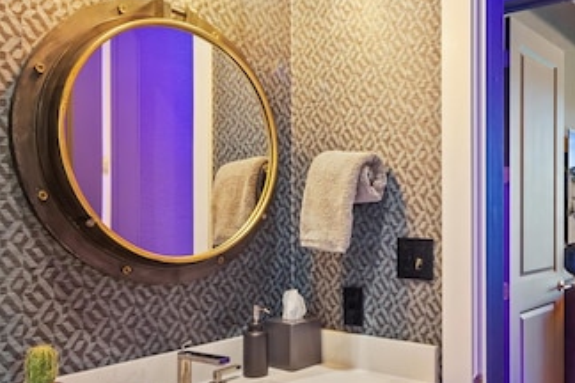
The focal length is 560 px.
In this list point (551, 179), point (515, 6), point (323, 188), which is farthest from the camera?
point (551, 179)

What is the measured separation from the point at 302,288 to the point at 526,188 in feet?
5.16

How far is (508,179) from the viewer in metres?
2.62

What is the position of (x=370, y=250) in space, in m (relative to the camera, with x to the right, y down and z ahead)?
(0.24, 0.17, 1.56)

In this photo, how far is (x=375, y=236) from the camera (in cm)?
155

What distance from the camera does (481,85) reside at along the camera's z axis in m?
1.37

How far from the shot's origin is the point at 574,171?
10.9 ft

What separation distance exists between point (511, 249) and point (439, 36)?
4.89ft

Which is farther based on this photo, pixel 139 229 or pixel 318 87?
pixel 318 87

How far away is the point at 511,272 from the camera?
2537 millimetres

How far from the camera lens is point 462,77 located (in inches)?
53.7

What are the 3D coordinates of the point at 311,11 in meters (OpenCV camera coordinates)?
(0.08, -0.55, 1.76)

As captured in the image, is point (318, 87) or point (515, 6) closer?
point (318, 87)

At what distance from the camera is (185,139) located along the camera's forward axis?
1522 millimetres

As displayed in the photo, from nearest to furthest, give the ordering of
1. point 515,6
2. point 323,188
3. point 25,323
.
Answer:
point 25,323 < point 323,188 < point 515,6

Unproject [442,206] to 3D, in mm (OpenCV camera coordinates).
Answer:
(403, 39, 1392)

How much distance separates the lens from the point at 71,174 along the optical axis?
1.30 m

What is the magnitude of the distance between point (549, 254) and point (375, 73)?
1.99 m

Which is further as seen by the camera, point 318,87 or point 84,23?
point 318,87

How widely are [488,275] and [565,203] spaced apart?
7.05 feet

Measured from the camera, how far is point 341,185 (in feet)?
4.77

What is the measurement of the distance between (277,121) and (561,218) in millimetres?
2185

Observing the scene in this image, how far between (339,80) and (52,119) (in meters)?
0.76
